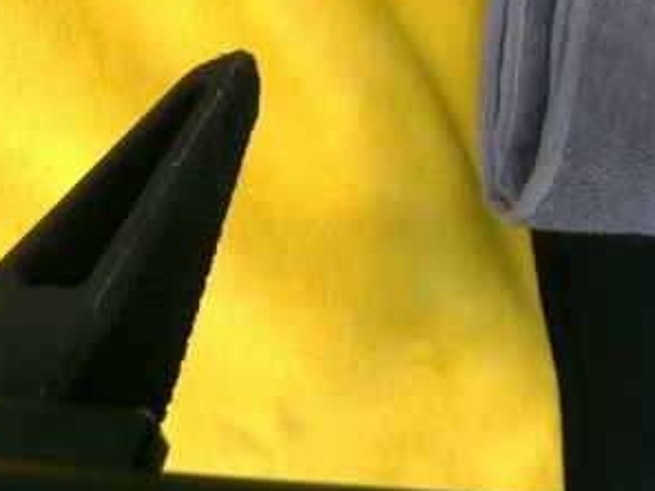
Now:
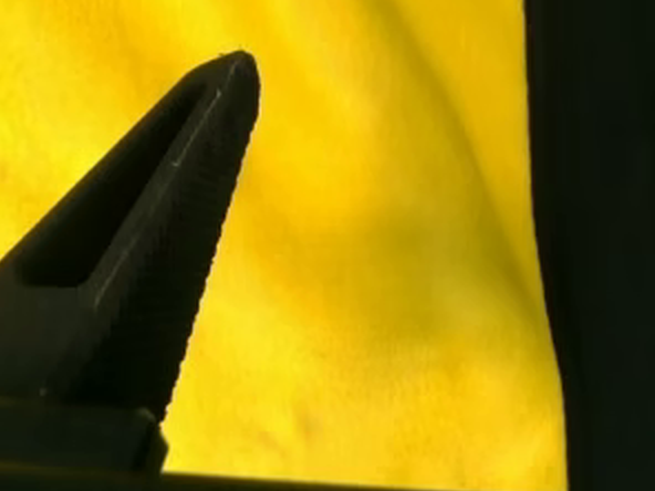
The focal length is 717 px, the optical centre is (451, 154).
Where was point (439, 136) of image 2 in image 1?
[425, 119]
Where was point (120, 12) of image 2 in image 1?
out of view
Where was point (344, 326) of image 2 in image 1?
[326, 321]
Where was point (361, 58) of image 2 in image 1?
[341, 37]
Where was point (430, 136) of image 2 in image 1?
[416, 119]
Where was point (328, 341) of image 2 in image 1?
[310, 337]
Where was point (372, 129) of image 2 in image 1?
[354, 112]
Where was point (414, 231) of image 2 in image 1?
[400, 220]
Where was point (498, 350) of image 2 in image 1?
[491, 345]
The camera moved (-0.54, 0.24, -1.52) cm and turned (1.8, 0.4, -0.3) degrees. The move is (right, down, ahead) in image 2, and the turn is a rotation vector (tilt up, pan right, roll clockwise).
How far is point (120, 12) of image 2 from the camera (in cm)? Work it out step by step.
In image 1: out of view, so can't triangulate
Estimated depth ~ 22.2 cm
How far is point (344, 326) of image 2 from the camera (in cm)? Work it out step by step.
In image 1: (326, 321)
Lens distortion: small
Corrected for the turn = (326, 321) rotated by (-1.8, -0.4, 0.3) degrees = (319, 344)
Shift in x = 319 - 344 = -25 px
Pixels from centre = 319 - 451 = -132 px
Depth = (focal length * move right - pixels from centre * move ahead) / shift = (717 * (-0.54) - (-132) * (-1.52)) / (-25) = (-387.18 - 200.64) / (-25) = -587.82 / (-25) = 23.5 cm
